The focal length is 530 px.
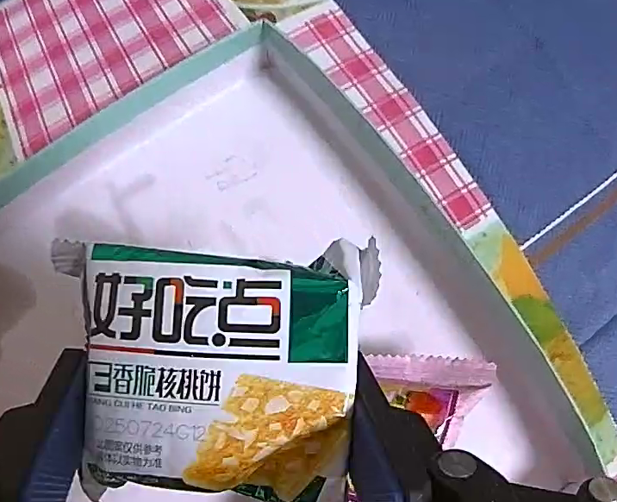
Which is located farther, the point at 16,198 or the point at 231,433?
the point at 16,198

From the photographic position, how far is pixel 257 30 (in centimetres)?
20.8

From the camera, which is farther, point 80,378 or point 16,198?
point 16,198

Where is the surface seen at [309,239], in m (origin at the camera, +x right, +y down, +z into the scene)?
(0.001, -0.005, 0.209)

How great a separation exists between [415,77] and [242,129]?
84 millimetres

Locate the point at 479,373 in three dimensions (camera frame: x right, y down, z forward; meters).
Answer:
(0.056, 0.039, 0.161)

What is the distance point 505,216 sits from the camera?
212mm

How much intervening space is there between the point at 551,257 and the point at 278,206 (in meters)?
0.118

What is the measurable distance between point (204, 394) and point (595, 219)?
0.190 metres

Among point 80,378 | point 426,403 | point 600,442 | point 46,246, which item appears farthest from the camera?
point 46,246

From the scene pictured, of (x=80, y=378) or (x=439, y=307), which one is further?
(x=439, y=307)

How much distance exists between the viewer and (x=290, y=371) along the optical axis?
103 millimetres

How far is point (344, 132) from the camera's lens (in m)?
0.210

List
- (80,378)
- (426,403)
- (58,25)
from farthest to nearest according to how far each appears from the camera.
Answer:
(58,25) → (426,403) → (80,378)

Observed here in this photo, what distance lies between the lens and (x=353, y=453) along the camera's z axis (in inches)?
4.04

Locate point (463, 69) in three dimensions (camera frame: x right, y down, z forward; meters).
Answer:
(0.076, -0.083, 0.233)

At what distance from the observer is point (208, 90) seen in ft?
0.730

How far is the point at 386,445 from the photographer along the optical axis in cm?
8.8

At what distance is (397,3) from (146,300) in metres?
0.209

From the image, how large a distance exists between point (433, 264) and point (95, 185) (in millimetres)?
146

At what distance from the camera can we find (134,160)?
22.0 cm

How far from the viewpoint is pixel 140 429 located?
9.8 centimetres

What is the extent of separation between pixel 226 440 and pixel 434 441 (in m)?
0.040
